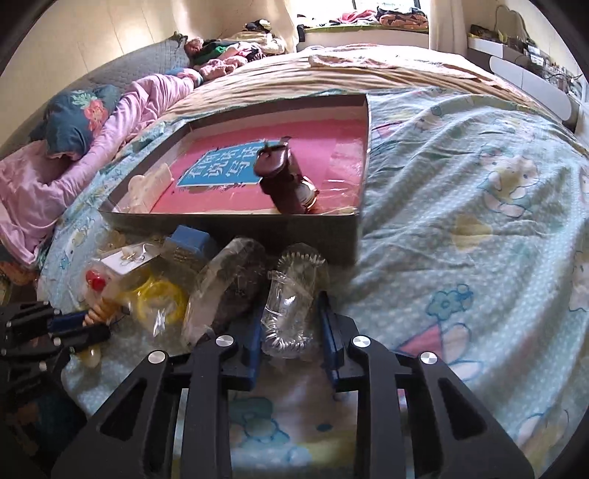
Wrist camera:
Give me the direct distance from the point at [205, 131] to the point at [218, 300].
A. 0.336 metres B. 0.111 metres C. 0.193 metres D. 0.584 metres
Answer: A
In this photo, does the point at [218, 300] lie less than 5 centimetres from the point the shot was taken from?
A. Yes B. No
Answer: B
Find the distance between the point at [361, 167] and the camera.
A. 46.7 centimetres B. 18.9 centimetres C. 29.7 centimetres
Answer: B
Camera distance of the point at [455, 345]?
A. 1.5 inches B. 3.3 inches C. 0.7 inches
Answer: B
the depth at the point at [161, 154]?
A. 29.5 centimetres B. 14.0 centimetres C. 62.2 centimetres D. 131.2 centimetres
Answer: A
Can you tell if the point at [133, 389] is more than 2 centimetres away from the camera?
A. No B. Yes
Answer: B
